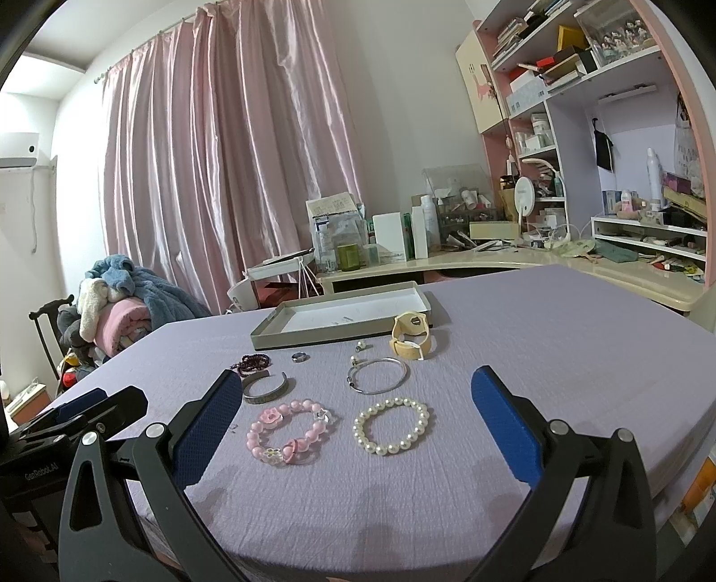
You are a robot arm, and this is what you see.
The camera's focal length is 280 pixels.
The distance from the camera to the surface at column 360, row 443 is 20.6 cm.
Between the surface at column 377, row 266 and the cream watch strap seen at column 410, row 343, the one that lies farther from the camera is the surface at column 377, row 266.
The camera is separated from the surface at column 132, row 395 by 10.5 cm.
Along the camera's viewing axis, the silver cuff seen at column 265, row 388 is 32.0 cm out.
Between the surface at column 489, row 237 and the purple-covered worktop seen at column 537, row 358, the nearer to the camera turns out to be the purple-covered worktop seen at column 537, row 358.
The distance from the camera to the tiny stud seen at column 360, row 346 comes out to 38.5 cm.
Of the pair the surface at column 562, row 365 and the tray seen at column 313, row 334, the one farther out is the tray seen at column 313, row 334.
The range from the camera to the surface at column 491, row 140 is 118.9 cm.
